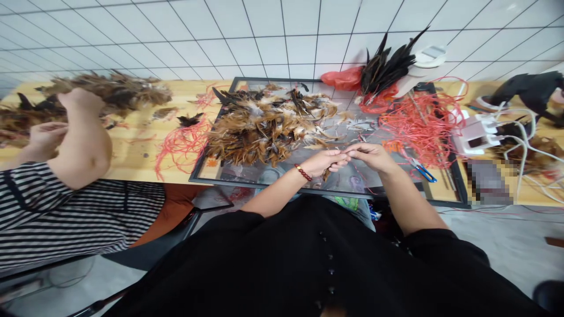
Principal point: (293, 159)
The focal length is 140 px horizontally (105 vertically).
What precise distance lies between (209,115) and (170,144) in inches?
7.77

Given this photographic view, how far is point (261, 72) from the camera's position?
1.845ft

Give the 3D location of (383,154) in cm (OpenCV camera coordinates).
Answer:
(20.1, -1.5, 31.2)

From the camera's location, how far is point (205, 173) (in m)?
0.458

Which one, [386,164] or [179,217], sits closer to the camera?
[386,164]

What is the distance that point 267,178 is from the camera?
0.585 meters

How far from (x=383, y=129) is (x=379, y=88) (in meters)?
0.172

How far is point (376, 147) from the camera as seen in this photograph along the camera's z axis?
0.310 meters

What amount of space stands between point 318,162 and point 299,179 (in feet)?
0.234

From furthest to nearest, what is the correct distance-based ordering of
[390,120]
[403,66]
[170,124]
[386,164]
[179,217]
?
[179,217]
[170,124]
[390,120]
[403,66]
[386,164]

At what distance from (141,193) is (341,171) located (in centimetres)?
88.6

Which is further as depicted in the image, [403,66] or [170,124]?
[170,124]

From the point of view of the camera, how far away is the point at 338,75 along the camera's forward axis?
0.501 m

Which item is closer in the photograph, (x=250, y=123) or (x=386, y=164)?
(x=386, y=164)

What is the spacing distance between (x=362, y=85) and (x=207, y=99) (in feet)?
1.928

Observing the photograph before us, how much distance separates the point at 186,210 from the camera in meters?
0.730

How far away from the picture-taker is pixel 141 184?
0.660m

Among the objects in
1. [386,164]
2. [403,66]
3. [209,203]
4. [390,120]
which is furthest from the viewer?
[209,203]

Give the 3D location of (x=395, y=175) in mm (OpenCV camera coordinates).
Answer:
(225, 45, 308)

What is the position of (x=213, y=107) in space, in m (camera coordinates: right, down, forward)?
(-0.320, -0.275, 0.553)

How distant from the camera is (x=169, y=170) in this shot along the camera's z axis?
0.477m

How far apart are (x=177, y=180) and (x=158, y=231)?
1.547 feet

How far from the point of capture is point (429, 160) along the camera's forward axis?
426mm
